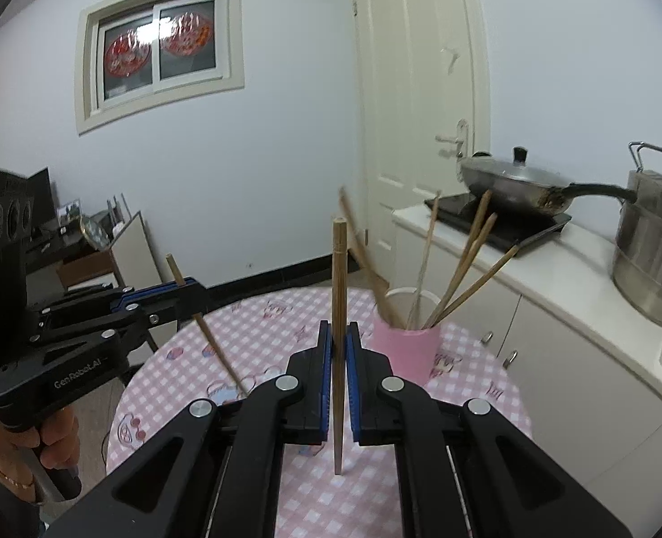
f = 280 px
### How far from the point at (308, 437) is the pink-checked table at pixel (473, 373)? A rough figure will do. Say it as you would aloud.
Thirty-four centimetres.

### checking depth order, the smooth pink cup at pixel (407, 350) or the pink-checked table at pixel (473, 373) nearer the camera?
The smooth pink cup.

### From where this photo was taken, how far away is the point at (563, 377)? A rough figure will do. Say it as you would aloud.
Thirty-two centimetres.

